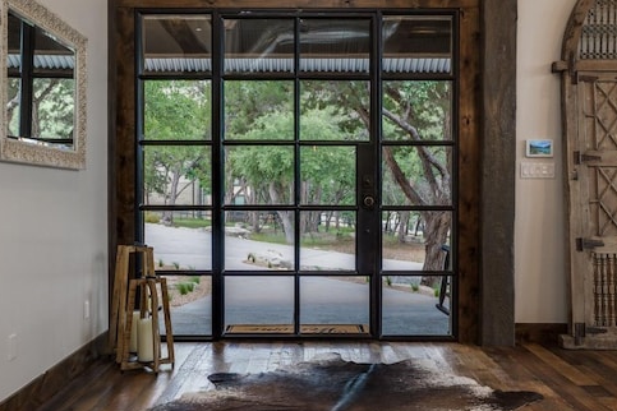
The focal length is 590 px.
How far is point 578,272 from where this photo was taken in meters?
3.90

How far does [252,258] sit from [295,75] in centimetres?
130

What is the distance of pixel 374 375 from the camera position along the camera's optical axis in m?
3.30

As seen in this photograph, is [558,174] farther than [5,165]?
Yes

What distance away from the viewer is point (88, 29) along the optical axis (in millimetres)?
3543

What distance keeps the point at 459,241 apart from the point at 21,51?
114 inches

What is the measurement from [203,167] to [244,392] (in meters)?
1.65

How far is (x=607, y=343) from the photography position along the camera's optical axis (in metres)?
3.87

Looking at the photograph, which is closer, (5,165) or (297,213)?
(5,165)

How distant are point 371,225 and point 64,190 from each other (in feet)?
6.48

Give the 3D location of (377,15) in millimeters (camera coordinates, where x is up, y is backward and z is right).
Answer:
(1303, -3983, 474)

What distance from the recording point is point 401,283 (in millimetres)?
4105

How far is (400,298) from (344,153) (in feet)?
3.56

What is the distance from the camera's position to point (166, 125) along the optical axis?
4080mm

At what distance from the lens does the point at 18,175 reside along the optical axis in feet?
8.72

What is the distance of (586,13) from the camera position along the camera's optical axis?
3876 millimetres

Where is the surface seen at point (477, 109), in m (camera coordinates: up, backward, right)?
(0.66, -4.00, 1.16)

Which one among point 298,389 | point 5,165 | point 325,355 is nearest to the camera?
point 5,165

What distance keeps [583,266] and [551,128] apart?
95cm

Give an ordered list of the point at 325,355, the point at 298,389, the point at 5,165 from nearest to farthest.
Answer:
the point at 5,165 → the point at 298,389 → the point at 325,355

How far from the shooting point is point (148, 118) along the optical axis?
408 centimetres

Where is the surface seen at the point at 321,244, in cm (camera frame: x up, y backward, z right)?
(-27, -411, 9)

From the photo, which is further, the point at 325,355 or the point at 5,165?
the point at 325,355
